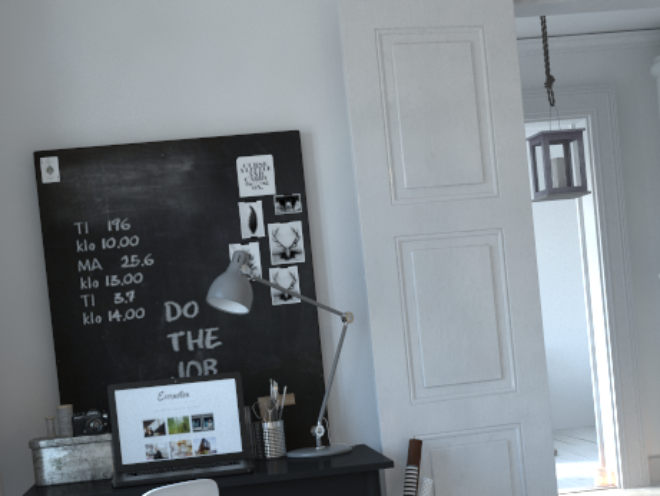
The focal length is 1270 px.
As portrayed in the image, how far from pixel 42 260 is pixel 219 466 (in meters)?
1.08

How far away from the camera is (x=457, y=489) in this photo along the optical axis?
14.9 ft

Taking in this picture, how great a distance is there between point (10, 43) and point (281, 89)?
974 millimetres

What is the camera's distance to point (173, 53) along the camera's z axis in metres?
4.69

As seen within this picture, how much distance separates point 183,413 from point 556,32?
4.44 meters

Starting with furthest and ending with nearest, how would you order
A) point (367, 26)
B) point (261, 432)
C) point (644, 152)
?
point (644, 152)
point (367, 26)
point (261, 432)

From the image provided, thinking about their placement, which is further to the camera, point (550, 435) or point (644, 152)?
point (644, 152)

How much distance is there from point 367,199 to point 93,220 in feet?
3.20

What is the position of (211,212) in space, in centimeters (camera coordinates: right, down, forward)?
(-43, -12, 460)

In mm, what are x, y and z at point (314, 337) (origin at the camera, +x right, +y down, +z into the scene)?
(-57, 326, 4613)

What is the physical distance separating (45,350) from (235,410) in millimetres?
794

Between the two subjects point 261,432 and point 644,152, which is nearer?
point 261,432

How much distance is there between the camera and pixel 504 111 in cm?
472

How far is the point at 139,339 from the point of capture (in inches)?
179

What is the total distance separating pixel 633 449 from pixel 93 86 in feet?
15.0

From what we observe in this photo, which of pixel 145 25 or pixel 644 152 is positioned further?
pixel 644 152

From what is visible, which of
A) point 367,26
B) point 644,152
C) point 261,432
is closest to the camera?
point 261,432

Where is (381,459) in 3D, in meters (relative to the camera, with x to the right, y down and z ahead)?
(0.16, 0.67, 3.97)

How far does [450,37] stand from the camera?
15.4 feet

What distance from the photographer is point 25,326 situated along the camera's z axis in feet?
15.0

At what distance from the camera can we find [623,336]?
787 cm

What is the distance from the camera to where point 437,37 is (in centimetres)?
469

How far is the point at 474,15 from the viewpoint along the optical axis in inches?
186
